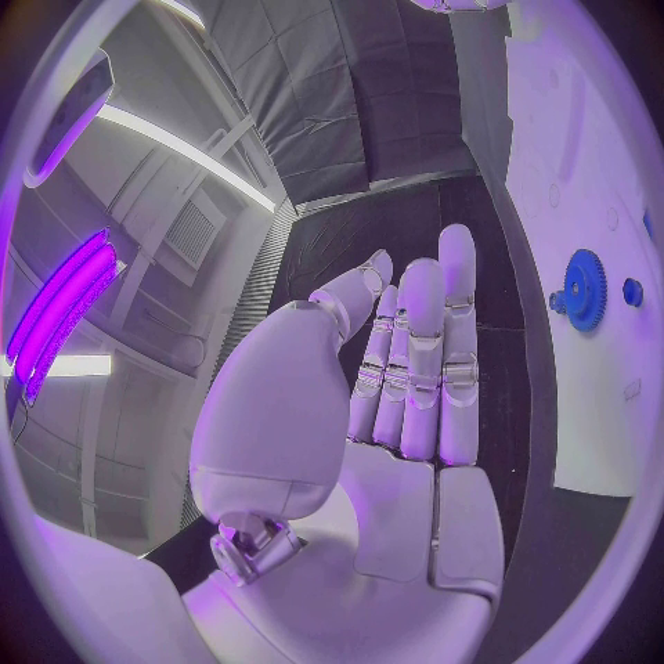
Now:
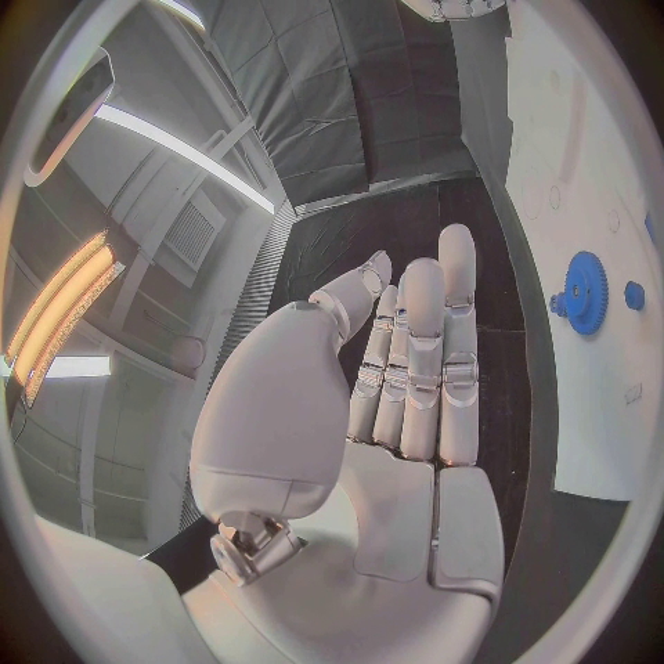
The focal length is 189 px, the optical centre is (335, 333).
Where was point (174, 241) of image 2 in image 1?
[175, 240]
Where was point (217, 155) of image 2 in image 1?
[218, 154]
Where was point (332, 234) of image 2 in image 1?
[332, 233]
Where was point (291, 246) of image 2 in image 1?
[291, 245]
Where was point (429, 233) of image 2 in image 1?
[429, 232]
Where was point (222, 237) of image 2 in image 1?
[222, 236]
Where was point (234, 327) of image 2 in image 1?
[235, 325]
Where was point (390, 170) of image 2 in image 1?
[391, 169]
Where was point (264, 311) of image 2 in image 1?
[265, 310]
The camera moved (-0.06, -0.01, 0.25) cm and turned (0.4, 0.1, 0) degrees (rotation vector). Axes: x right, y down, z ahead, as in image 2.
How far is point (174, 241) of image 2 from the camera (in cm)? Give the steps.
Same point in image 1: (175, 240)
Lens distortion: too large to triangulate
Depth by eye ≈ 115.1 cm
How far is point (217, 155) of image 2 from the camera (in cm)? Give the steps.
Same point in image 1: (218, 154)
Lens distortion: too large to triangulate
Depth by eye ≈ 122.6 cm
